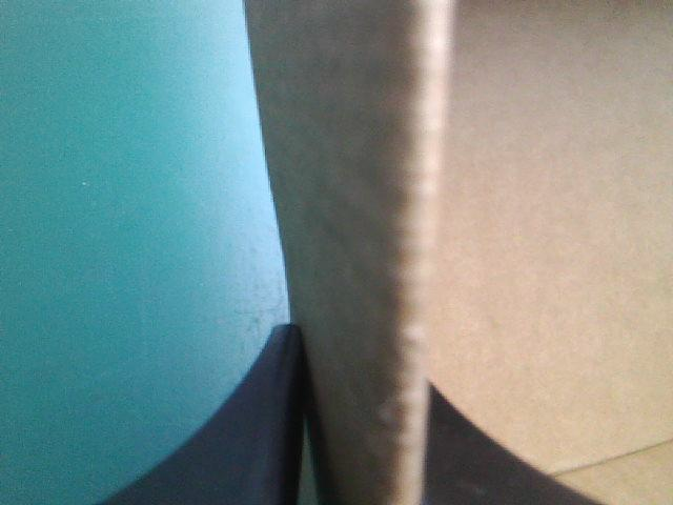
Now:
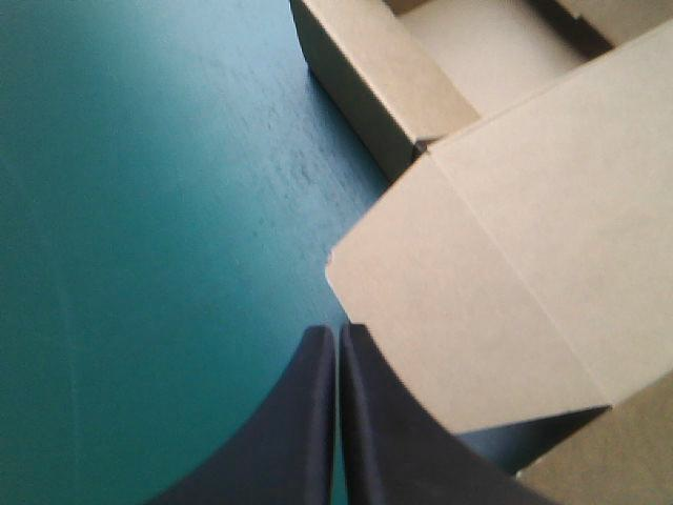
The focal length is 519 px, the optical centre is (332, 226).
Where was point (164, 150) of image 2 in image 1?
[90, 321]
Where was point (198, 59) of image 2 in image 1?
[189, 203]
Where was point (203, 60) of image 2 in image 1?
[195, 208]
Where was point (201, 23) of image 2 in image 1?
[214, 154]
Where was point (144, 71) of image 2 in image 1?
[117, 191]
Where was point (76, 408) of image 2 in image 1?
out of view
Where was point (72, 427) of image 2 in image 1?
out of view
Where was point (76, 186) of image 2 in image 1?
out of view
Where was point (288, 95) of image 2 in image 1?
[278, 305]
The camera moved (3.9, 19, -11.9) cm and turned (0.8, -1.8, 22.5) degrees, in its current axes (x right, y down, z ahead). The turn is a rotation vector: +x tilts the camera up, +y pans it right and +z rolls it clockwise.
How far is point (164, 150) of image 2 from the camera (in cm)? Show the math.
Match in image 1: (90, 321)
Lens distortion: small
Without the rotation = (90, 321) rotated by (-0.8, 1.8, -22.5) degrees = (164, 409)
Parallax in y = 409 − 150 = 259 px
Pixels from centre = 409 − 226 = 183 px
Depth = (focal length × move down − pixels from centre × move ahead) / parallax = (519 × 19 − 183 × (-11.9)) / 259 = (9861 − (-2177.7)) / 259 = 12038.7 / 259 = 46.5 cm
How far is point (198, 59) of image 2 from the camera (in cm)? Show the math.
Match in image 1: (189, 203)
Lens distortion: small
Without the rotation = (189, 203) rotated by (-0.8, 1.8, -22.5) degrees = (209, 263)
Parallax in y = 263 − 59 = 204 px
Pixels from centre = 263 − 226 = 37 px
Depth = (focal length × move down − pixels from centre × move ahead) / parallax = (519 × 19 − 37 × (-11.9)) / 204 = (9861 − (-440.3)) / 204 = 10301.3 / 204 = 50.5 cm
